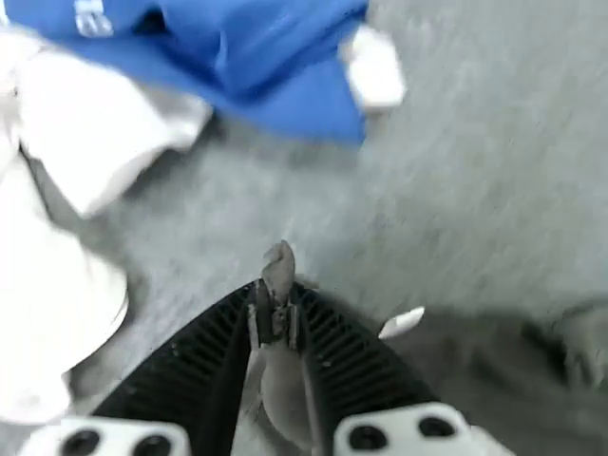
depth from camera for the spot at (78,138)
7.4 inches

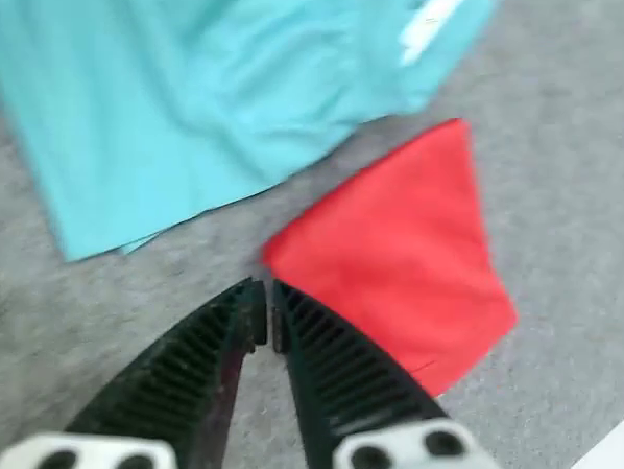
depth from camera for the spot at (65,404)
8.9 inches

